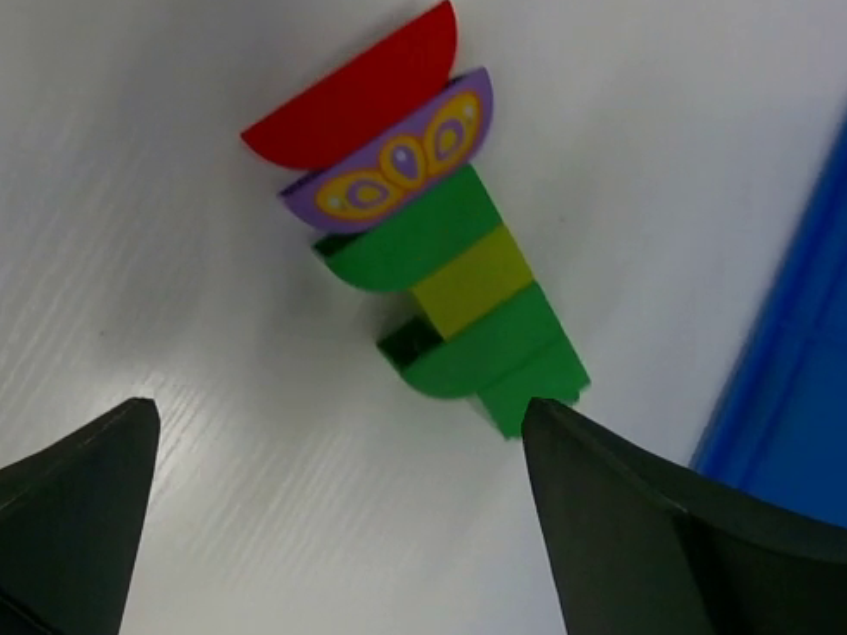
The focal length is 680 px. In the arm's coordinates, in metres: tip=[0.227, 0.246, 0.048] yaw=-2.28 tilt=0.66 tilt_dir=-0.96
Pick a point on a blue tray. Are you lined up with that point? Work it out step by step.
Blue tray: at (796, 435)
Where the gripper would land, going straight down: (298, 347)
Gap right in the picture ~ 0.157 m
Gap up in the picture ~ -0.030 m
Picture right, in the arm's axes = (cos(yaw), sin(yaw)) = (cos(-2.28), sin(-2.28)) = (-0.651, -0.759)
Picture up, in the arm's axes = (-sin(yaw), cos(yaw)) = (0.759, -0.651)
Move = gap right * picture right + gap up * picture up = 0.157 * (-0.651, -0.759) + (-0.030) * (0.759, -0.651) = (-0.125, -0.100) m
Goal = tip + move = (0.227, 0.246) + (-0.125, -0.100) = (0.102, 0.146) m
Length of the move = sqrt((-0.125)**2 + (-0.100)**2) = 0.160 m
Lined up (within 0.02 m)? 0.160 >= 0.02, so no
